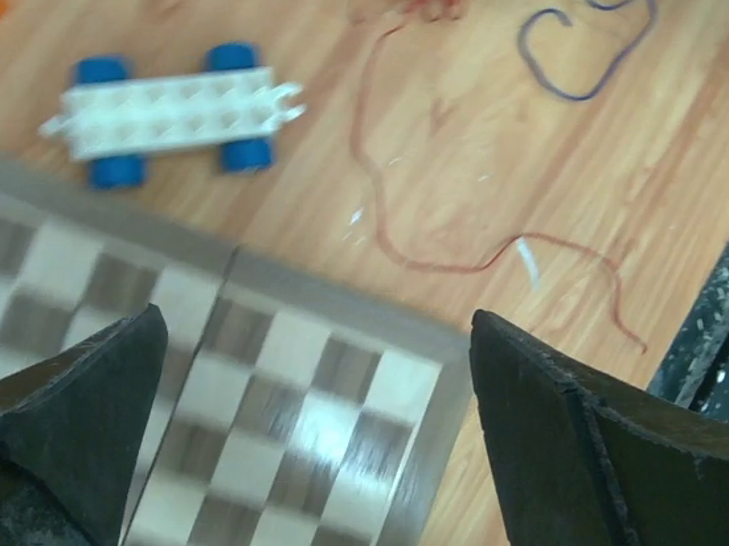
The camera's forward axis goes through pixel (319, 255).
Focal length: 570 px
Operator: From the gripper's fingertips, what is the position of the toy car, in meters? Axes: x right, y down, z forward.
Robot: (-0.090, -0.080, 0.118)
